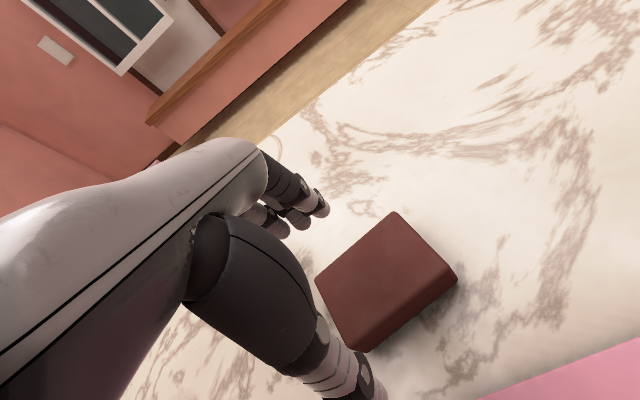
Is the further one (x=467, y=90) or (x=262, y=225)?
(x=467, y=90)

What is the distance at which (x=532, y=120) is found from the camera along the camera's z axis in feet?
1.189

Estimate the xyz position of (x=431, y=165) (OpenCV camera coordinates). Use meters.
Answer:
(0.162, -0.050, 0.413)

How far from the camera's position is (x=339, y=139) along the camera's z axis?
0.560 meters

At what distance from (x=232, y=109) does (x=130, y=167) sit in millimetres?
1536

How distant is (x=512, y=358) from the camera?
26.2 centimetres

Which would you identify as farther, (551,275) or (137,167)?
(137,167)

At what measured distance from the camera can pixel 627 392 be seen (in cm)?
20.4

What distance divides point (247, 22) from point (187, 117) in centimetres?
107.0

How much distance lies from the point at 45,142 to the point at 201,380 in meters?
3.869

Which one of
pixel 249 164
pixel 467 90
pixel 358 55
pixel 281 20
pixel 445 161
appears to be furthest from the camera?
pixel 281 20

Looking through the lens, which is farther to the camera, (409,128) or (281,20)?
(281,20)

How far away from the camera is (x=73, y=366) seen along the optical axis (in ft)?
0.198

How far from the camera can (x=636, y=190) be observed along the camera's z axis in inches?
10.71

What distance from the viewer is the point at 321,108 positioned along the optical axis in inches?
25.64

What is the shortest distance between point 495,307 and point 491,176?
159 millimetres

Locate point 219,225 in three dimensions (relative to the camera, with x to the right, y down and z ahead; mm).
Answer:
(-37, 9, 104)

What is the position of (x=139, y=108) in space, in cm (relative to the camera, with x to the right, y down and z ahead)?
(-192.8, -97.7, 303.0)

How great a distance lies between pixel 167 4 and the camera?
97.58 inches

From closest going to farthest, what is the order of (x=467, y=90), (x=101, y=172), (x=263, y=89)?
(x=467, y=90) < (x=263, y=89) < (x=101, y=172)

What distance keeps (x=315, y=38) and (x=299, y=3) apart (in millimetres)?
424

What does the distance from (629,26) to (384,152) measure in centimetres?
33.2

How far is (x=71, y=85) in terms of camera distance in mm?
2733
